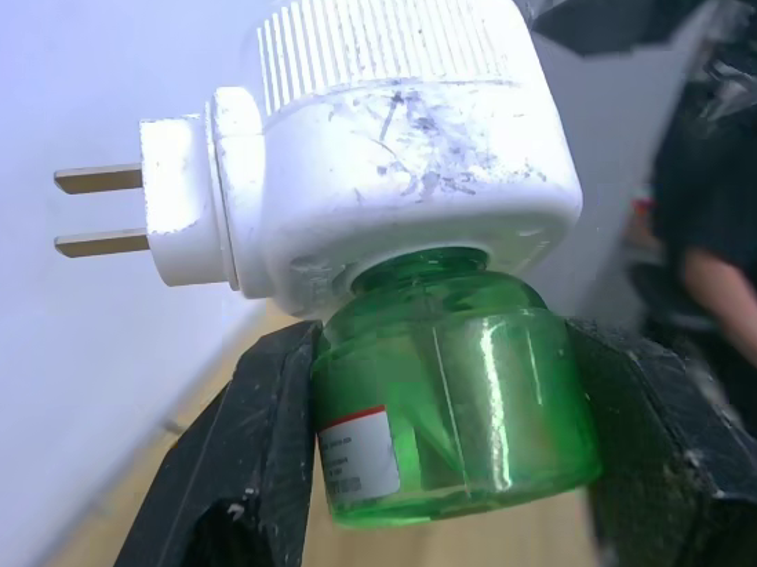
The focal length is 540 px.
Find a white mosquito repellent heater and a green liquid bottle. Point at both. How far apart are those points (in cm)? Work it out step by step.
White mosquito repellent heater: at (399, 142), depth ≈ 7.8 cm
Green liquid bottle: at (447, 410), depth ≈ 7.4 cm
Gap in the image plane ≈ 3.8 cm
Depth gap = 7.8 - 7.4 = 0.4 cm
Distance = √(gap in the image plane² + depth gap²) = √(3.8² + 0.4²) = 3.8 cm
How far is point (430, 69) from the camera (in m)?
0.083
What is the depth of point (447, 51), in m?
0.085
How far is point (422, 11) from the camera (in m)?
0.087
